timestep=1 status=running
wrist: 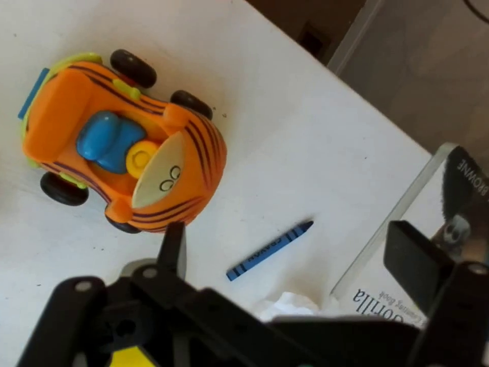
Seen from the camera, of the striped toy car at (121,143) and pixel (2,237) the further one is pixel (2,237).
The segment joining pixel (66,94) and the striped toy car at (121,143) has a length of 1.5 inches.
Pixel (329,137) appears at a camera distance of 11.8 inches.
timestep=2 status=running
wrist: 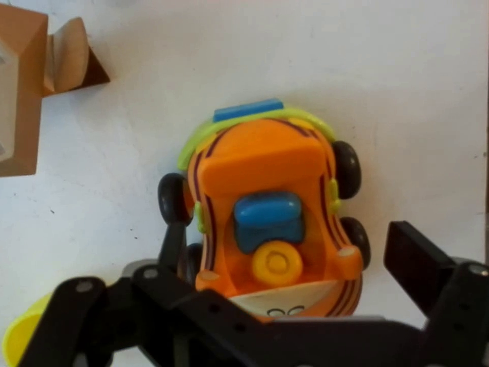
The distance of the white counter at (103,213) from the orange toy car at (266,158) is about 4.3 inches.
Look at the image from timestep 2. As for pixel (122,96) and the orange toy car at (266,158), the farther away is pixel (122,96).
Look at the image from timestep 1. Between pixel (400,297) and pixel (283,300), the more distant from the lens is pixel (400,297).
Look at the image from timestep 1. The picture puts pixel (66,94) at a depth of 6.7 inches.
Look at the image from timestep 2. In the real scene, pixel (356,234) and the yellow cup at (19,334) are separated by 7.2 inches, point to point.
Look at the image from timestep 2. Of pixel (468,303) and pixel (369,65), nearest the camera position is pixel (468,303).
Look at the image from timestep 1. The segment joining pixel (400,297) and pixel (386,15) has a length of 47.8 inches.
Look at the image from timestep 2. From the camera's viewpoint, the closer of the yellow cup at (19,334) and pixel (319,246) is pixel (319,246).
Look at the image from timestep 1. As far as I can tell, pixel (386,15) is 52.2 inches from the camera.
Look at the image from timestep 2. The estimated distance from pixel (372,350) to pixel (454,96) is 6.0 inches.
